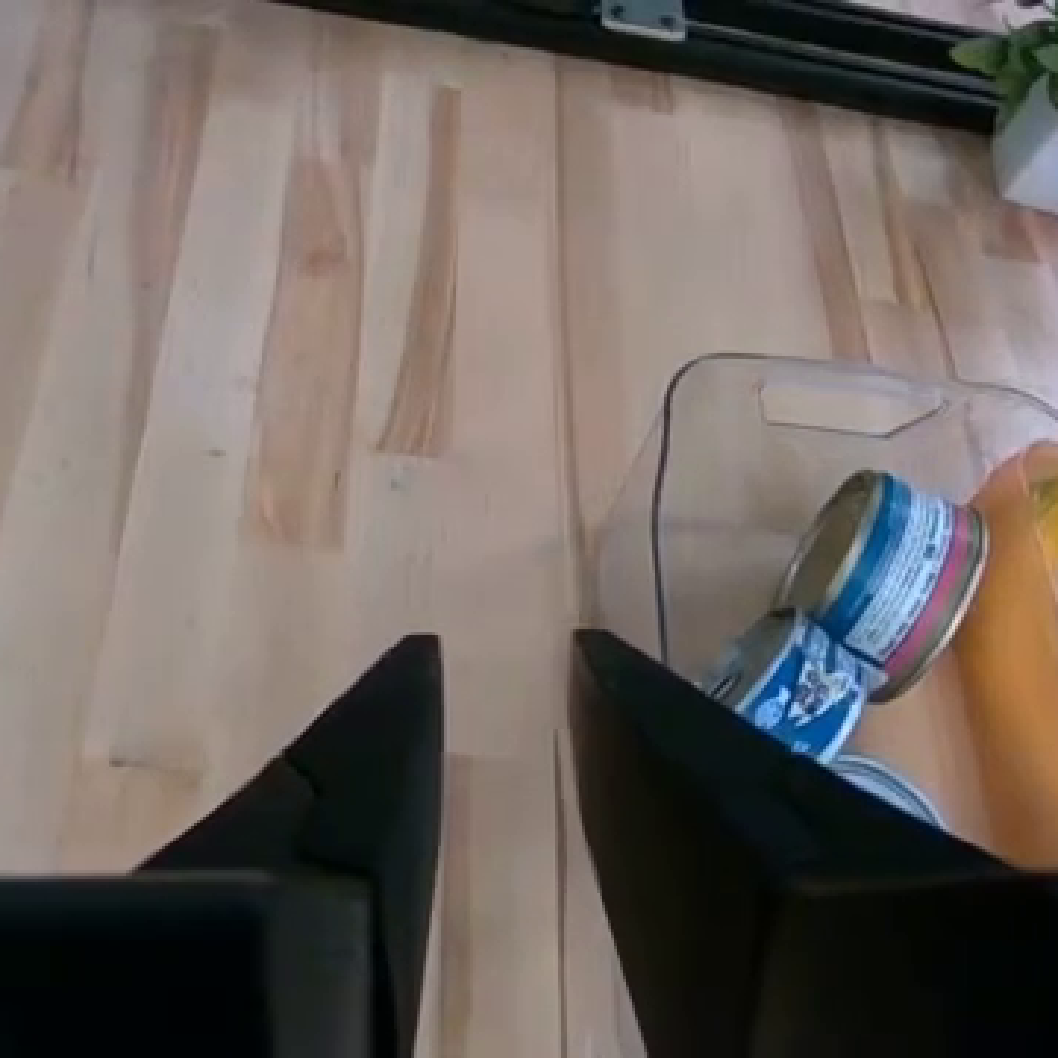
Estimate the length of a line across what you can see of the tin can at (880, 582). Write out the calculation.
Physical size: about 6.8 cm
Edge pixels: (802, 541), (955, 622)
Size in pixels = sqrt((955 - 802)^2 + (622 - 541)^2) = 173 px
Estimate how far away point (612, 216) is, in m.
0.505
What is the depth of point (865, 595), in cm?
33.9
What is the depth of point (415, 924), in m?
0.082
